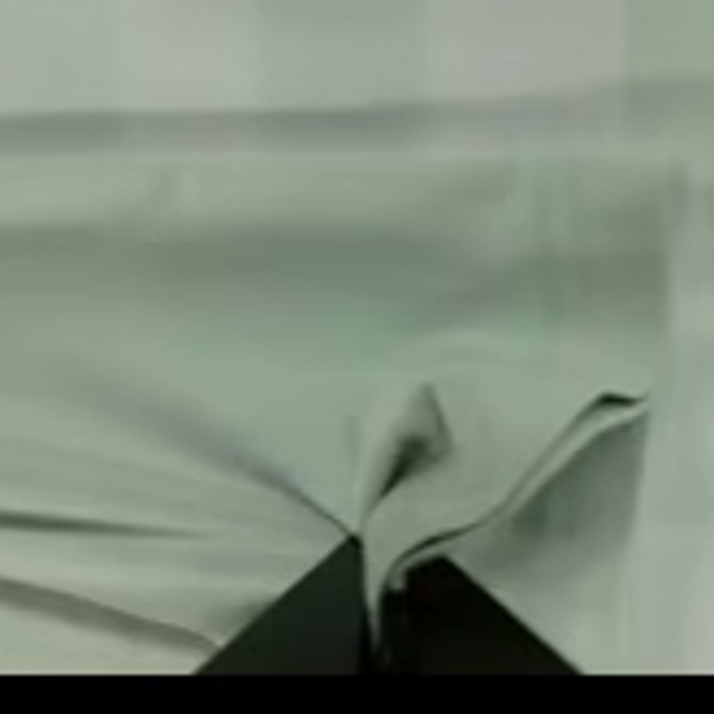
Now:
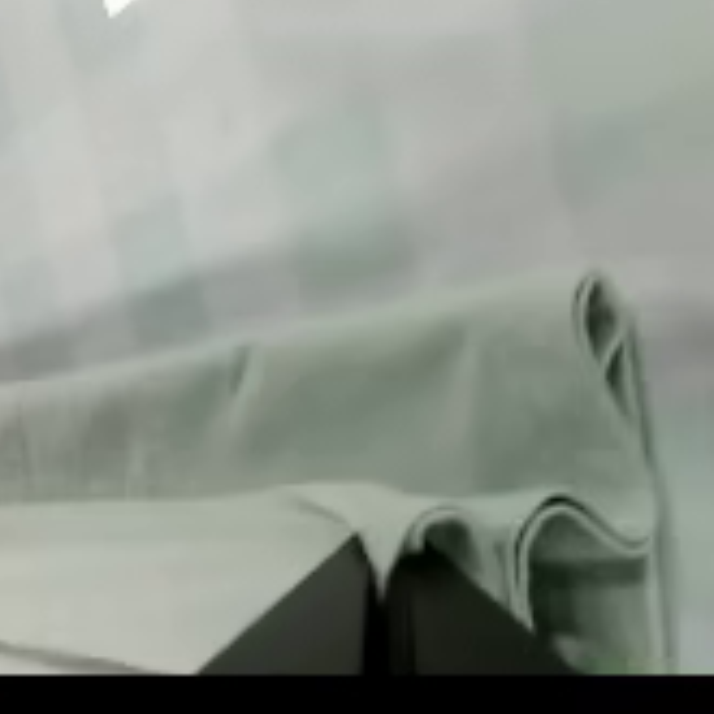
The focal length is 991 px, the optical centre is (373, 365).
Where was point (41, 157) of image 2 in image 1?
out of view
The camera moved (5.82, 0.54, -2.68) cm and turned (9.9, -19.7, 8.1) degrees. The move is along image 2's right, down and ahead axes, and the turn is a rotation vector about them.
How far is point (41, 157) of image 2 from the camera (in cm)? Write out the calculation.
Same point in image 1: out of view, so can't triangulate
Depth by eye ≈ 32.6 cm
